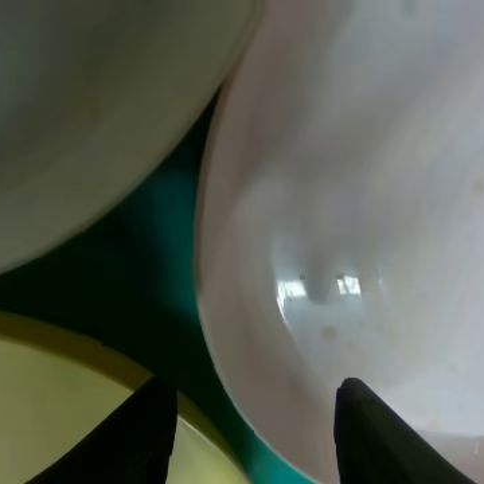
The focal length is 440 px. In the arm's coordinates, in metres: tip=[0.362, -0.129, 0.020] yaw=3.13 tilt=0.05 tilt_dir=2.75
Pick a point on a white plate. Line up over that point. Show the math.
White plate: pixel (444, 179)
Spot straight below the gripper: (251, 374)
Offset right in the image ~ 0.044 m
Offset up in the image ~ 0.043 m
Image right, in the arm's axes = (cos(yaw), sin(yaw)) = (cos(3.13), sin(3.13)) = (-1.000, 0.012)
Image up, in the arm's axes = (-sin(yaw), cos(yaw)) = (-0.012, -1.000)
Move = offset right * image right + offset up * image up = 0.044 * (-1.000, 0.012) + 0.043 * (-0.012, -1.000) = (-0.045, -0.042) m
Goal = tip + move = (0.362, -0.129) + (-0.045, -0.042) = (0.317, -0.171) m
Distance to move = sqrt((-0.045)**2 + (-0.042)**2) = 0.062 m
Lined up before the move (within 0.02 m)? 0.062 >= 0.02, so no
